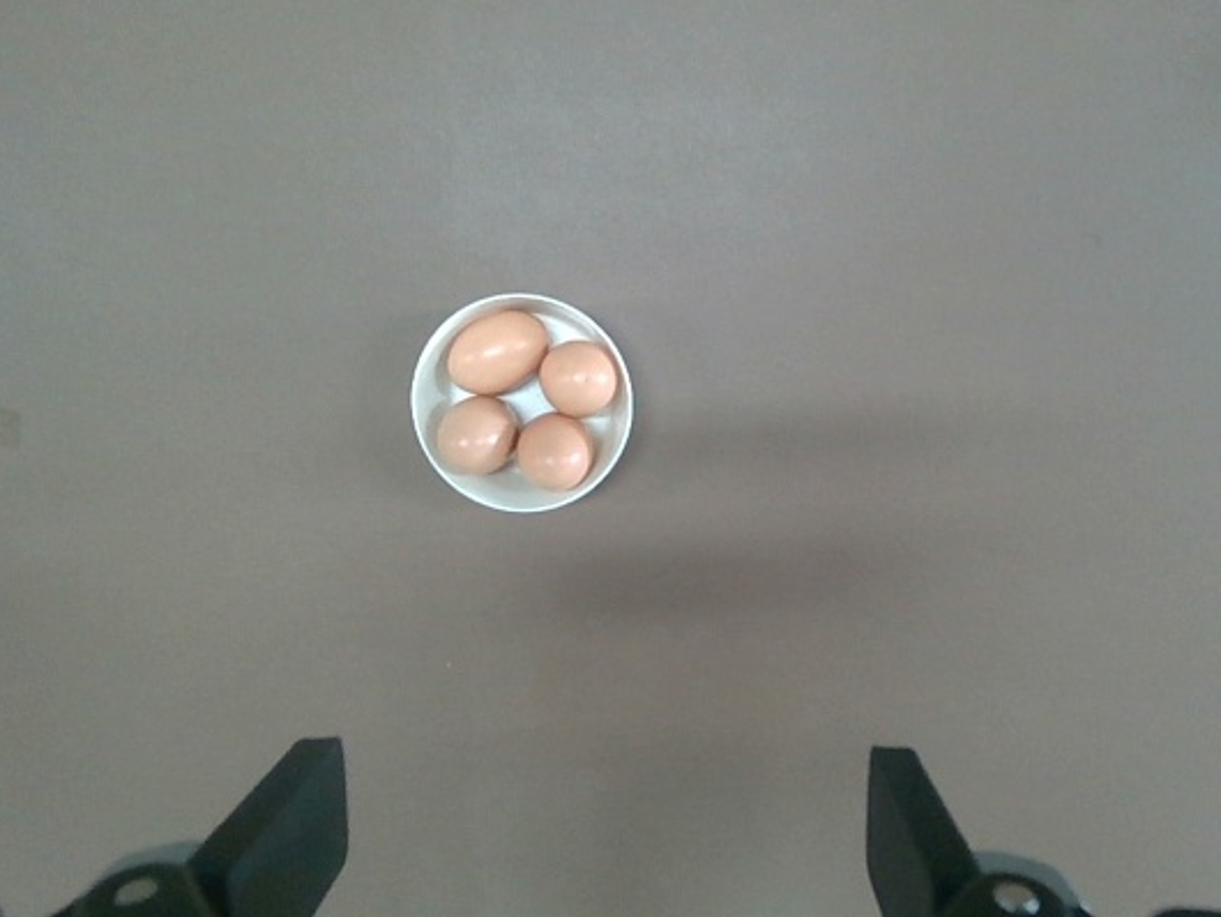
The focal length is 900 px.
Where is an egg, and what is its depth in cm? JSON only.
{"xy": [496, 351], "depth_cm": 48.3}
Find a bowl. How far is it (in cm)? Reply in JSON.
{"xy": [501, 489], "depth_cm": 49.8}
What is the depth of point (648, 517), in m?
0.541
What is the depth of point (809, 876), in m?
0.587
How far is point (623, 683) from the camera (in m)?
0.560
